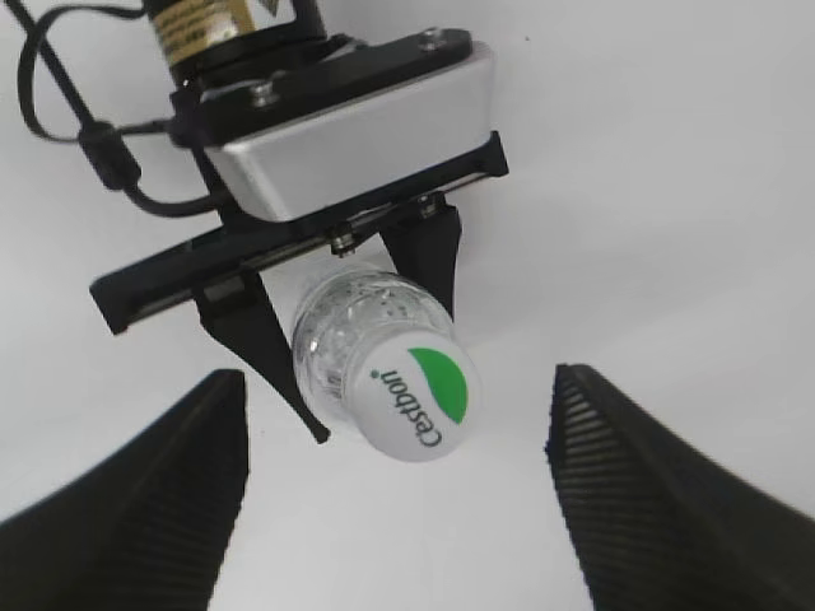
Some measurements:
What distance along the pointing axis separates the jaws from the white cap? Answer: 1.7cm
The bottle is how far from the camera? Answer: 13.8cm
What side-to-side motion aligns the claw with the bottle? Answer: 0.4cm left
